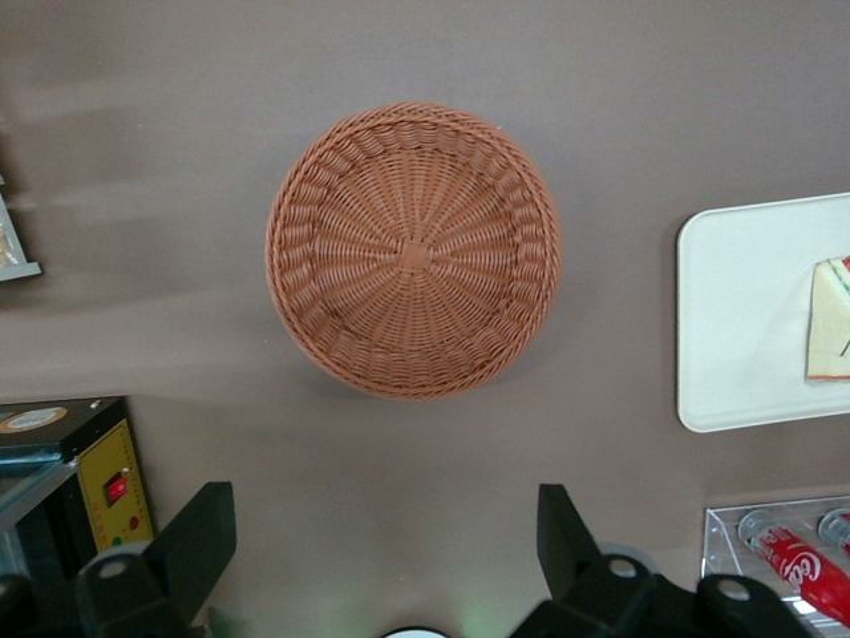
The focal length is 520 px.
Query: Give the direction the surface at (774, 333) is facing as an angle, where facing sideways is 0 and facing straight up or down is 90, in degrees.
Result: Roughly 90°.
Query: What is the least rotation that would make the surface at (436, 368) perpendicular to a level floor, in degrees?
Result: Roughly 38°.
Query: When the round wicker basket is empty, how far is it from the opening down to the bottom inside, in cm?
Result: Roughly 5 centimetres.
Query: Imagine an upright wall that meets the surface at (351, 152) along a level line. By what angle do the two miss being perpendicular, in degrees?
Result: Roughly 60°.
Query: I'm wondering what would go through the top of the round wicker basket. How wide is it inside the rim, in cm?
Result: Roughly 27 centimetres.
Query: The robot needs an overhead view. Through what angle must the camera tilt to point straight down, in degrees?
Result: Roughly 14°.
